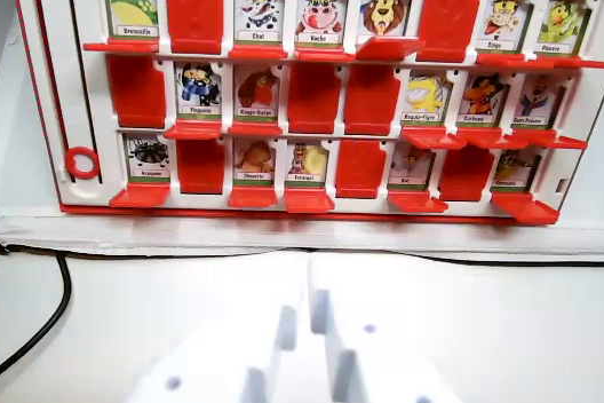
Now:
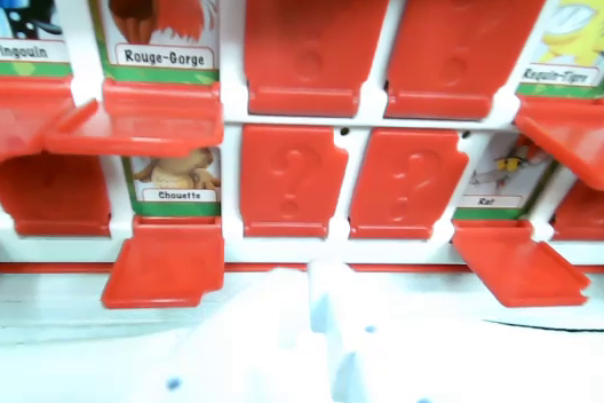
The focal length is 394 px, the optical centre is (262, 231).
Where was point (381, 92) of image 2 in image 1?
[342, 123]
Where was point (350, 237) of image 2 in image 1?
[337, 196]
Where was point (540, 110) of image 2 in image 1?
[415, 130]
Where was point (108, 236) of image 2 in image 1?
[220, 193]
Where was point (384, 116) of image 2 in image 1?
[345, 133]
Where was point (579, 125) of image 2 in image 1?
[427, 134]
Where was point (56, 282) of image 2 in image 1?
[189, 222]
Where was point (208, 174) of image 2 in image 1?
[268, 164]
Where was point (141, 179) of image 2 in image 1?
[237, 167]
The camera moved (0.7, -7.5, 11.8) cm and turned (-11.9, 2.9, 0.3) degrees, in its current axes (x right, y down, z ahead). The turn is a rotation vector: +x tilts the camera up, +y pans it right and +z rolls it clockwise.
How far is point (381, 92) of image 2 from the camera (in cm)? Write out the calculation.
In image 1: (342, 123)
Lens distortion: small
Without the rotation = (342, 123) rotated by (11.9, -2.9, -0.3) degrees = (326, 29)
Parallax in y = 29 - 92 = -63 px
Pixels from centre = 29 - 231 = -202 px
Depth = (focal length * move down - pixels from centre * move ahead) / parallax = (394 * (-7.5) - (-202) * 11.8) / (-63) = (-2955 - (-2383.6)) / (-63) = -571.4 / (-63) = 9.1 cm
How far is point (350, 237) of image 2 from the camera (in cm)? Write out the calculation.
In image 1: (337, 196)
Lens distortion: small
Without the rotation = (337, 196) rotated by (11.9, -2.9, -0.3) degrees = (319, 111)
Parallax in y = 111 - 237 = -126 px
Pixels from centre = 111 - 231 = -120 px
Depth = (focal length * move down - pixels from centre * move ahead) / parallax = (394 * (-7.5) - (-120) * 11.8) / (-126) = (-2955 - (-1416)) / (-126) = -1539 / (-126) = 12.2 cm
